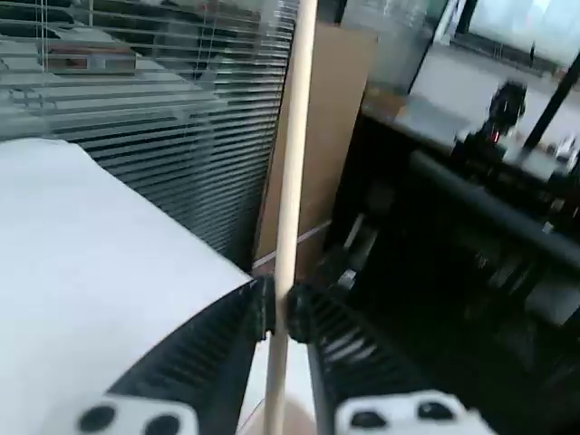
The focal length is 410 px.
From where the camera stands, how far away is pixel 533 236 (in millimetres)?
448

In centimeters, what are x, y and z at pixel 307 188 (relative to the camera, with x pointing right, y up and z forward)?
(2.9, 9.7, 136.6)

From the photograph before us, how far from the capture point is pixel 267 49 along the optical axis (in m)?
1.012

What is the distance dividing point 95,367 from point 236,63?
0.780 meters

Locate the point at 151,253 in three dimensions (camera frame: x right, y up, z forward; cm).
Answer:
(-17.8, -4.3, 49.4)

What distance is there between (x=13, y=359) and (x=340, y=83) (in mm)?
1095

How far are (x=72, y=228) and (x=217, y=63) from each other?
1.849 feet

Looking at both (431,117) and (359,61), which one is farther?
(431,117)

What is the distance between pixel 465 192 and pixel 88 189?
1.607ft

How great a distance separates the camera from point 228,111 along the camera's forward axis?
1.020 meters

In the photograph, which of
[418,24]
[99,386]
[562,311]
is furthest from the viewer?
[418,24]

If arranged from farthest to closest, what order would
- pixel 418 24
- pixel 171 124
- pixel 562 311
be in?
pixel 418 24, pixel 171 124, pixel 562 311

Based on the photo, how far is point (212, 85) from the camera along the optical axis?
0.939m

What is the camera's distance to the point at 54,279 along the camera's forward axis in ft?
1.378

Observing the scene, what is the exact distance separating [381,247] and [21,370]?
45.7cm

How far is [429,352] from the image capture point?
64.1cm

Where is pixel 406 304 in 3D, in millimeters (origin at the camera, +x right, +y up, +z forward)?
(165, -134, 627)

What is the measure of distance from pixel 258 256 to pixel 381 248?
678 mm

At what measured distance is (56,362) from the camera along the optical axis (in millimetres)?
349

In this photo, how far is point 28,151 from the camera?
1.943ft

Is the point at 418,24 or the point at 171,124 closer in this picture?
the point at 171,124

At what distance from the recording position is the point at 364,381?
8.8cm

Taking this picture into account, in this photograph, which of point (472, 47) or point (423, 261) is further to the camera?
point (472, 47)
